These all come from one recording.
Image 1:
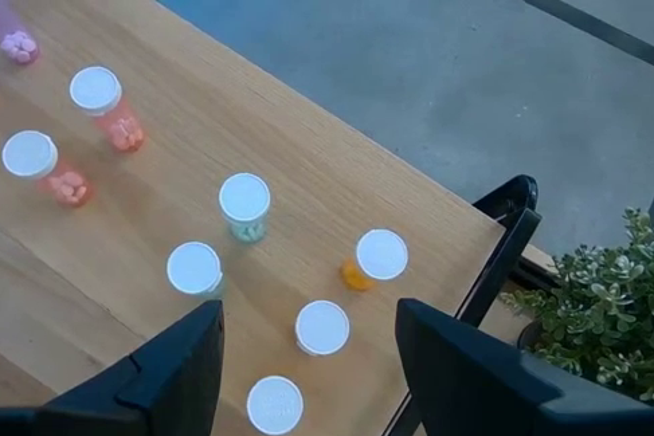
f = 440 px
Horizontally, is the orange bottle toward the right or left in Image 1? left
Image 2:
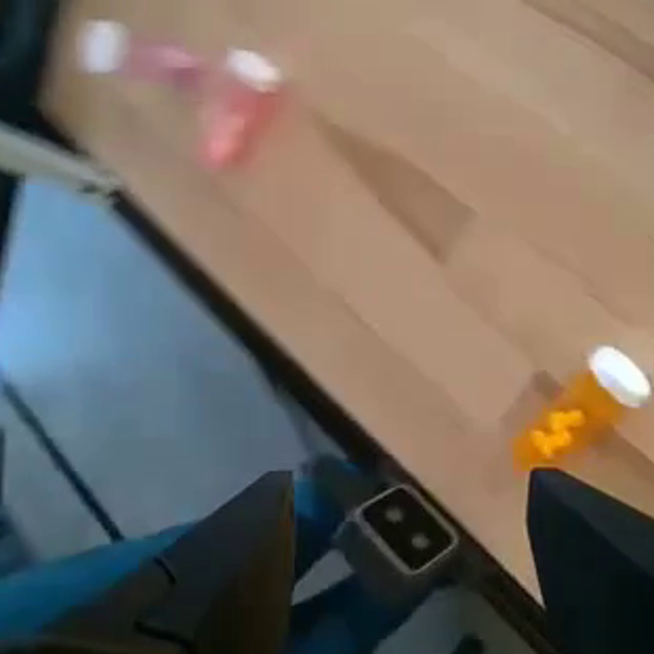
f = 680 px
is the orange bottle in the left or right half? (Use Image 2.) right
